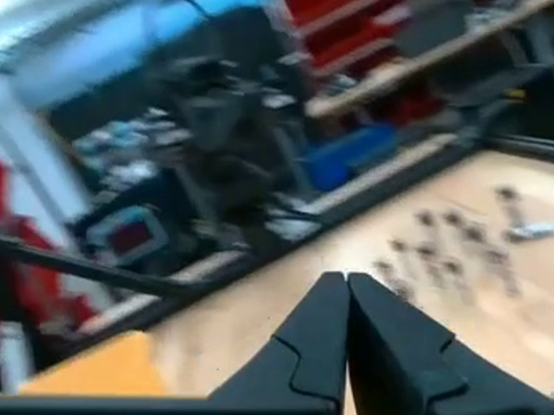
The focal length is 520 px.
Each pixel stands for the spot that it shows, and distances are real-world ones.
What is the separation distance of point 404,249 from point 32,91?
141.45 inches

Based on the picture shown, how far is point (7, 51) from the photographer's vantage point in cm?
358.7

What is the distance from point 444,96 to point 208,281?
2.766m

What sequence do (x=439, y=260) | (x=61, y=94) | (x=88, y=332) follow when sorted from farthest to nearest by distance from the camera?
(x=61, y=94), (x=88, y=332), (x=439, y=260)

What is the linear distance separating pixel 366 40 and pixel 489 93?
3.349 ft

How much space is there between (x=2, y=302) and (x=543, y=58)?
3.263 metres

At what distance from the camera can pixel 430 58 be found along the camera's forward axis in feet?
9.267

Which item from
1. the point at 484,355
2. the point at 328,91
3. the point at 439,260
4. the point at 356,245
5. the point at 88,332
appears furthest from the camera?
the point at 328,91

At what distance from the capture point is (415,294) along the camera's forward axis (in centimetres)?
49.6

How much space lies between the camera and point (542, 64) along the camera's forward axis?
2421 mm

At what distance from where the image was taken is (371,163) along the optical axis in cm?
247.4

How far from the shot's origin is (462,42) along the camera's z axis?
278.0 cm

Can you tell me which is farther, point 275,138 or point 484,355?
point 275,138

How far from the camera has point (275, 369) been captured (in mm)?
66

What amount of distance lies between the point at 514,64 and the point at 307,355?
3.328 m

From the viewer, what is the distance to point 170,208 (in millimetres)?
2817

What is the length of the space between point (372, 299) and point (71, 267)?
0.720m

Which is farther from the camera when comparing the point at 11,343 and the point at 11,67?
the point at 11,67

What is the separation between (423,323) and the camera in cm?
8.0

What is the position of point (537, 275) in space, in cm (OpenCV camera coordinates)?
(21.9, 5.7, 42.6)

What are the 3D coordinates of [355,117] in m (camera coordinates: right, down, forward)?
(0.493, -0.564, 3.223)

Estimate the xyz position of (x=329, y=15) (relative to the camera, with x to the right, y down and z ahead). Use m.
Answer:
(0.344, -1.245, 3.321)
